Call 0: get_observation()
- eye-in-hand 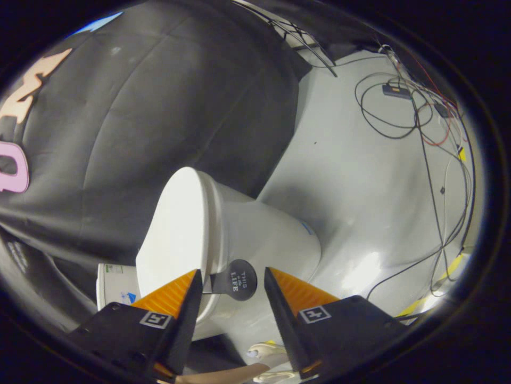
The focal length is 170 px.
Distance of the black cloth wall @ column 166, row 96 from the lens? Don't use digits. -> twenty-nine centimetres
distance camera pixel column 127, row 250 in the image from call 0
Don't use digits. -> forty-seven centimetres
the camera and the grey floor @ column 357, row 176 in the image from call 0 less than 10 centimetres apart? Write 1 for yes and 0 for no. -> 0
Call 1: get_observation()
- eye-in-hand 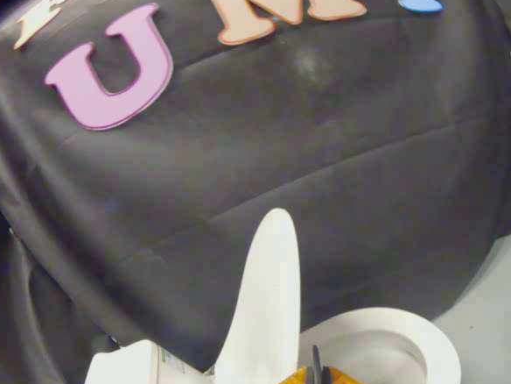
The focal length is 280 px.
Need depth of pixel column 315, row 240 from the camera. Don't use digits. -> fifty-two centimetres
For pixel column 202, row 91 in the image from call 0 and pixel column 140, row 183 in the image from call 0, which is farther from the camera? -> pixel column 140, row 183 in the image from call 0
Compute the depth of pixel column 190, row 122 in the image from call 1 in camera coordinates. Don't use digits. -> forty-six centimetres
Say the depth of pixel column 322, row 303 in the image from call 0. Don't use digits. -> seven centimetres
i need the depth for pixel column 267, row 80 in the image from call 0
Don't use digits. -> thirty-seven centimetres
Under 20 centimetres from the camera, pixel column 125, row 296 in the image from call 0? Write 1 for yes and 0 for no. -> 0
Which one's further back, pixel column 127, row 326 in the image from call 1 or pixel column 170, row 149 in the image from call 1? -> pixel column 127, row 326 in the image from call 1
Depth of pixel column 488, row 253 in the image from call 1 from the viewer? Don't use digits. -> fifty-nine centimetres
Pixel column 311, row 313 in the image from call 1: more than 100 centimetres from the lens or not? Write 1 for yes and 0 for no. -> 0
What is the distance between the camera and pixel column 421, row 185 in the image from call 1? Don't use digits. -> fifty-one centimetres
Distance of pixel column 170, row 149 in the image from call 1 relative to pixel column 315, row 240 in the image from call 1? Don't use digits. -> thirty-three centimetres
